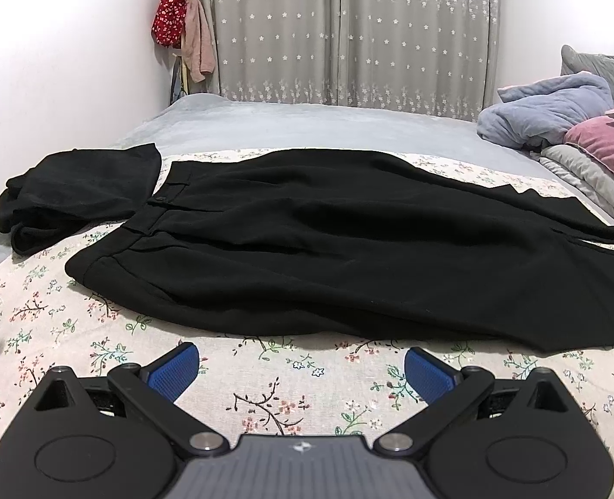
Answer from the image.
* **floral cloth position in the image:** (269, 393)
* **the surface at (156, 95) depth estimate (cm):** 190
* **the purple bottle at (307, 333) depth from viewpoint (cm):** purple bottle not found
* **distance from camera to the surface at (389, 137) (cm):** 84
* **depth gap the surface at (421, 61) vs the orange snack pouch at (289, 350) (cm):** orange snack pouch not found
